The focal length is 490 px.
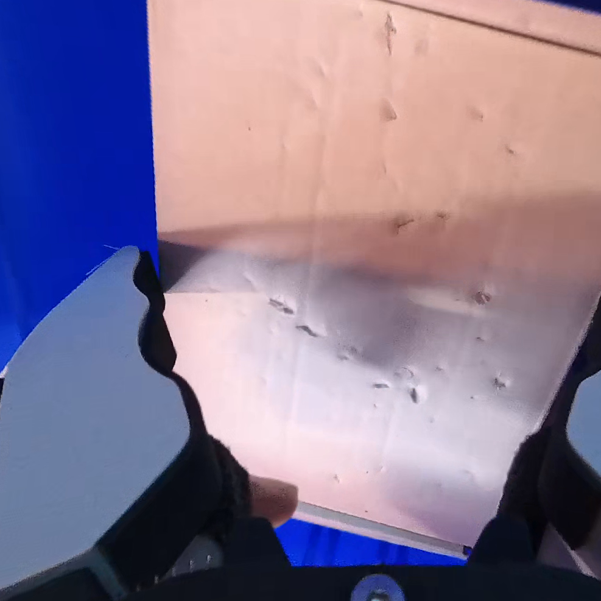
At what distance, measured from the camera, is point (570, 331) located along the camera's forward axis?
10.2cm

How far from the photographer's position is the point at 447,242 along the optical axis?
10.0 centimetres

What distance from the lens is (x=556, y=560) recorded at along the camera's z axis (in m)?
0.073

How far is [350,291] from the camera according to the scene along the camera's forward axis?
0.114m

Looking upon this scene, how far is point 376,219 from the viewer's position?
4.02 inches

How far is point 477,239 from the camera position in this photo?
0.097 metres
